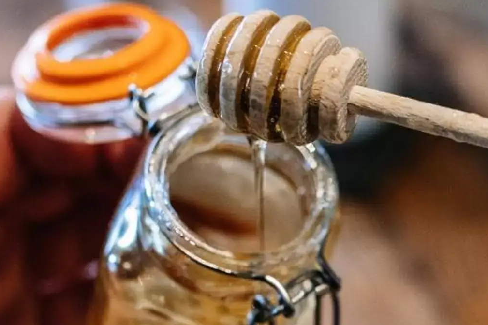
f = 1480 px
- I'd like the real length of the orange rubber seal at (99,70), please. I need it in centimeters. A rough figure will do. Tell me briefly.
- Roughly 5 cm at its longest.
